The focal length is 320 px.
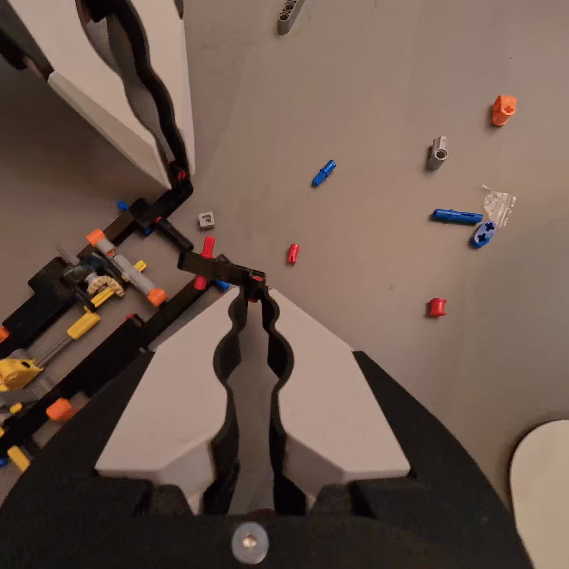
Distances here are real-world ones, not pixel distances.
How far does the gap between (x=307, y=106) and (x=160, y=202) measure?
0.107 m

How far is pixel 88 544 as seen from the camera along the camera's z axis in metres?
0.042

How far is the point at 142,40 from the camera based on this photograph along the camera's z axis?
14.7 centimetres

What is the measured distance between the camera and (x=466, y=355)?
171mm

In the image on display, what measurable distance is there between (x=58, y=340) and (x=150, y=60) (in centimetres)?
14.6

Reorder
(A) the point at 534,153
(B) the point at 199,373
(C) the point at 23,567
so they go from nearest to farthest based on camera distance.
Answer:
(C) the point at 23,567 → (B) the point at 199,373 → (A) the point at 534,153

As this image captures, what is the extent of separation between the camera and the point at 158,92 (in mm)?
160

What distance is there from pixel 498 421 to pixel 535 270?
0.270 feet

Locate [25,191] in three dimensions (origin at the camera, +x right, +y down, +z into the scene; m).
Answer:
(-0.160, -0.056, 0.190)

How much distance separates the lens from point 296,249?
0.179m

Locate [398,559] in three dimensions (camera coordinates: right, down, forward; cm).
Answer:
(1.7, 4.1, 4.5)

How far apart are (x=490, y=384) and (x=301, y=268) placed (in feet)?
0.367

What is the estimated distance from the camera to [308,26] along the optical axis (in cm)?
22.9

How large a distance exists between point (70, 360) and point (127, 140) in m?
0.118

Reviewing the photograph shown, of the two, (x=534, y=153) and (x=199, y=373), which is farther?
(x=534, y=153)

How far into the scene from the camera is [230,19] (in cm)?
22.9

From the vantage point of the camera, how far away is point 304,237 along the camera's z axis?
188 mm

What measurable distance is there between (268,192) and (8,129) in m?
0.173

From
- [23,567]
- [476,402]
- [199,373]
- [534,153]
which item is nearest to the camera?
[23,567]

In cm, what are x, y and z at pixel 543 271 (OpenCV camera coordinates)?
(13.4, -0.5, 18.6)

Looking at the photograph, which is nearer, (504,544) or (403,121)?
(504,544)

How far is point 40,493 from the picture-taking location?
0.166 feet
